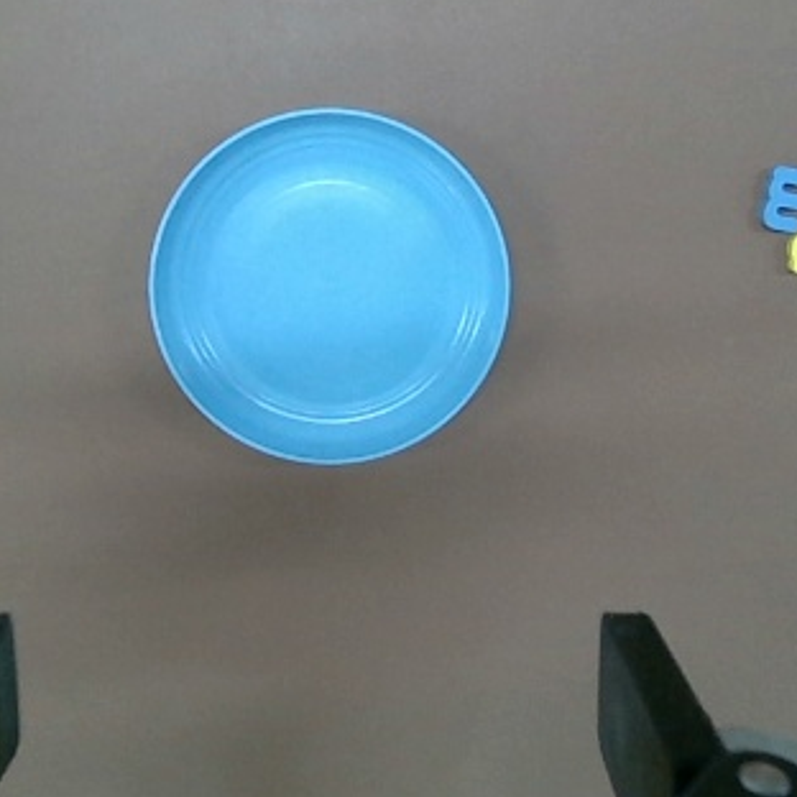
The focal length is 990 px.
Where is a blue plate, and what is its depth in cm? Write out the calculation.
Pixel: (328, 264)
Edges: (151, 287), (509, 287)
Size in the image = 509 - 151 = 358 px
Actual size ~ 19.6 cm
Distance from the camera = focal length * actual size / size in the image = 990 * 19.6 / 358 = 54.2 cm
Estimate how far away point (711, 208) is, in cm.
57.2
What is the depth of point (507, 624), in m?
0.598
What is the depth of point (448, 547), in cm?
59.0
